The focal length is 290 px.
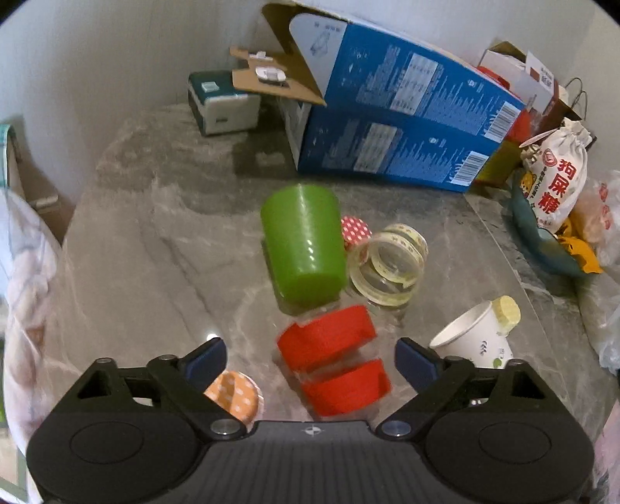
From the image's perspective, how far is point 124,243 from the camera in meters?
0.246

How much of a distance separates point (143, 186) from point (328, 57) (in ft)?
0.821

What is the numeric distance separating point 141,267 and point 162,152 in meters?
0.191

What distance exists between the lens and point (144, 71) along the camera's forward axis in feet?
1.150

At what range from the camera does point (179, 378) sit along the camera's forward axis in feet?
0.265

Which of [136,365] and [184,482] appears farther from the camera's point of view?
[136,365]

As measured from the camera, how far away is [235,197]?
12.22 inches

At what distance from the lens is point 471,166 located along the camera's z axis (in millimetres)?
391

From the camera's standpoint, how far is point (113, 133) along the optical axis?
420 mm

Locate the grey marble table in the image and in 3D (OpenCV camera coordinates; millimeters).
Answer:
(174, 252), at (-128, -21, 254)

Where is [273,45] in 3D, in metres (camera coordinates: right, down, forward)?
(-0.063, -0.399, 0.385)

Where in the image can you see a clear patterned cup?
(391,264)

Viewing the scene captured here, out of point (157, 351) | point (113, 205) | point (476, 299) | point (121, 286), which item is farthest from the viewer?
point (476, 299)

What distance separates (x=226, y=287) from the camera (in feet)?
0.811

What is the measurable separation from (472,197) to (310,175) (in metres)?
0.300

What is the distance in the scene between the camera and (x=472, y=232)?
0.382 meters

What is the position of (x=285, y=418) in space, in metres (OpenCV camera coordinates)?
(-0.018, 0.107, 0.197)

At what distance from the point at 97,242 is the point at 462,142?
1.576ft

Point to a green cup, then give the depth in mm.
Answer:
[302, 242], 221 mm

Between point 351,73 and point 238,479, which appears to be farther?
point 351,73
